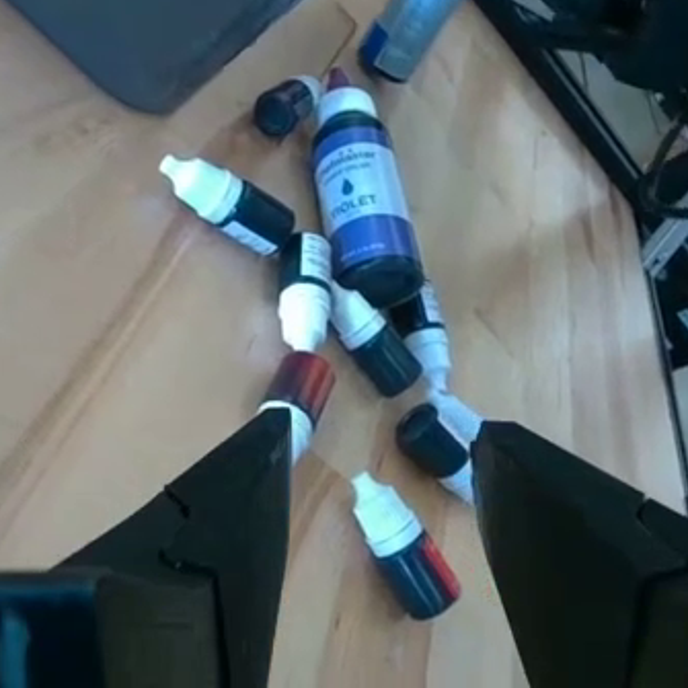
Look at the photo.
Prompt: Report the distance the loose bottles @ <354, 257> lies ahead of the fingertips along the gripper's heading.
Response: Approx. 13.7 centimetres

